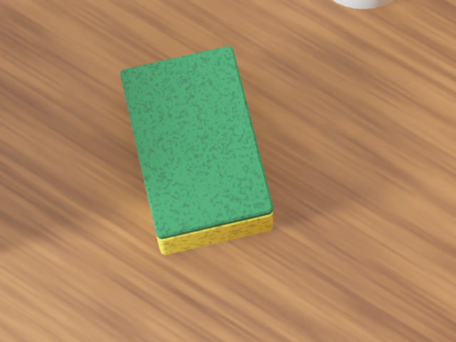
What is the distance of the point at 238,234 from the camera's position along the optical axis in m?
0.757

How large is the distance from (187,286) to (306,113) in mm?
112

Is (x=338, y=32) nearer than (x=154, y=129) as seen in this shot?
No

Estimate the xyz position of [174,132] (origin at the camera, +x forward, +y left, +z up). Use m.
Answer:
(0.745, 0.027, 0.020)

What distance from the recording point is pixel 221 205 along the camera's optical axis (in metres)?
0.732

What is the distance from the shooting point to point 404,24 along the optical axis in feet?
2.625

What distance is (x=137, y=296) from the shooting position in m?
0.758

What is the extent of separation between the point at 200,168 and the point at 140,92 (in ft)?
0.167

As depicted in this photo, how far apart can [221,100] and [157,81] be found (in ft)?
0.112

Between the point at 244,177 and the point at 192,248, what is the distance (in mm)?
52

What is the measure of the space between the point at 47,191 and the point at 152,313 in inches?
3.40

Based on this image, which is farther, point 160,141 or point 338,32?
point 338,32

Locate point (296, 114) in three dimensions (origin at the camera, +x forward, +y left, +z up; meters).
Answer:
(0.786, -0.036, 0.030)

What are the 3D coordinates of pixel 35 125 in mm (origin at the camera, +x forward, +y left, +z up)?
(787, 102, 24)

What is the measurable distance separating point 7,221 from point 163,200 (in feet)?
0.301

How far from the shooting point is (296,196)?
2.533ft

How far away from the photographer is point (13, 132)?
78.6 cm

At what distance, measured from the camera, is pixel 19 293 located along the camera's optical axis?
0.759 m

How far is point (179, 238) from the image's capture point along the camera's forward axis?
0.738 metres

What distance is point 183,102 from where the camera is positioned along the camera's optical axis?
74.9cm
